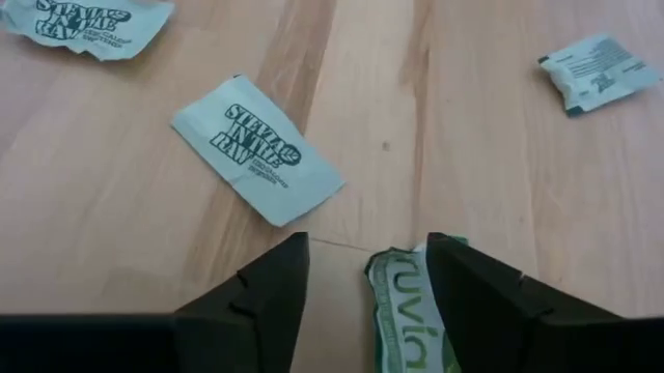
### When handing tools across in bottom-to-top image order, which of the Truvia sachet at (x=404, y=312) or the Stevia sachet at (x=256, y=163) passes over last?
The Stevia sachet.

### Would moving the Stevia sachet at (x=256, y=163) a bit to the right, as the camera sees it, bring it sideways closer to the Truvia sachet at (x=404, y=312)?
Yes.

### Suppose the Stevia sachet at (x=256, y=163) stays put and the Truvia sachet at (x=404, y=312) gets nudged away from it. Seen from the camera, does the Truvia sachet at (x=404, y=312) slide right or left?
Right.

